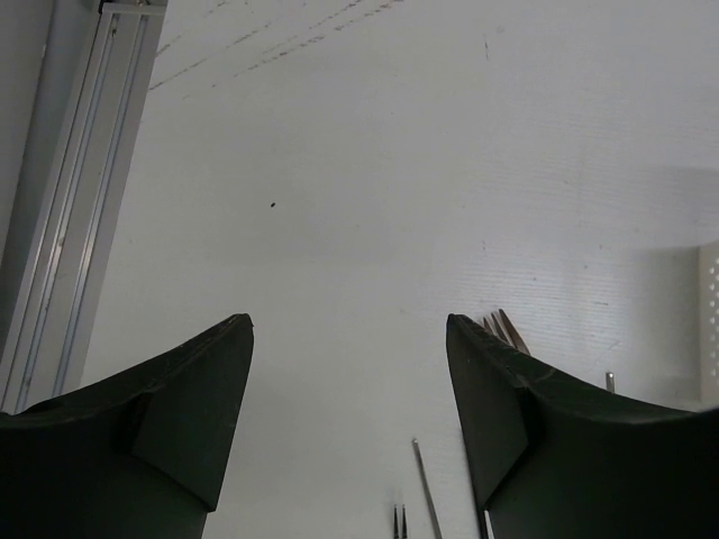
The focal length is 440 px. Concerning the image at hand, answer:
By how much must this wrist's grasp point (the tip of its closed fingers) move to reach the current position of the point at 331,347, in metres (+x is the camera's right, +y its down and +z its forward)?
(-0.018, 0.039, 0.190)

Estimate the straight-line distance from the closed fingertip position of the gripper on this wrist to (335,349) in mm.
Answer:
194

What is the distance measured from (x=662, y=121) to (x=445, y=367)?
0.27 metres

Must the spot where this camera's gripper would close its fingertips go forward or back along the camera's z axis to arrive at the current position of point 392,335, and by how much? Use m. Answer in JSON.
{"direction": "forward", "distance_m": 0.188}

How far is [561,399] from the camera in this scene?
0.248 feet

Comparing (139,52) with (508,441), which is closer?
(508,441)

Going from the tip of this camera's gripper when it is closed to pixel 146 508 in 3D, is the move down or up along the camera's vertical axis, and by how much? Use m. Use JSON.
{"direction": "down", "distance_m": 0.026}

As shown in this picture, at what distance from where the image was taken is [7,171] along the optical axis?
42.8cm

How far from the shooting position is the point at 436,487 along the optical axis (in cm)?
31.6

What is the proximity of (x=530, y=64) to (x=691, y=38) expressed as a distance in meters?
0.13

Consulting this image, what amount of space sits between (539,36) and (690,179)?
0.556ft

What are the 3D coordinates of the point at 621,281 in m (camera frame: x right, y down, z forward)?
(0.197, 0.004, 0.332)

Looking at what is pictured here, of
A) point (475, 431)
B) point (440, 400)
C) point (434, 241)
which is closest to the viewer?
point (475, 431)

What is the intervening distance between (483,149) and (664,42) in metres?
0.18

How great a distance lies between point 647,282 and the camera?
33.1 centimetres

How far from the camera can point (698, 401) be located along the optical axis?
31.4 cm

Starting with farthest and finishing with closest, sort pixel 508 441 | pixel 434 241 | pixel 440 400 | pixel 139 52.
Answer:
pixel 139 52 > pixel 434 241 > pixel 440 400 > pixel 508 441

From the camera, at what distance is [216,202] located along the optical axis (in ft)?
1.21

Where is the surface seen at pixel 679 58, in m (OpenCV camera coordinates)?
(0.261, -0.179, 0.360)

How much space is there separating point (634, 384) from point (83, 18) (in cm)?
59.9

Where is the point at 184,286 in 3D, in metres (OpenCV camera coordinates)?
(-0.145, 0.009, 0.357)

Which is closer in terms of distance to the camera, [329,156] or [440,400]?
[440,400]

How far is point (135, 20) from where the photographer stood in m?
0.42

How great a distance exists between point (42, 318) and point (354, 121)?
1.054 feet

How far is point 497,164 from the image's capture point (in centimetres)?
35.5

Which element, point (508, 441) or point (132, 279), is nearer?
point (508, 441)

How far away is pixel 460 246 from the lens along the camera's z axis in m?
0.35
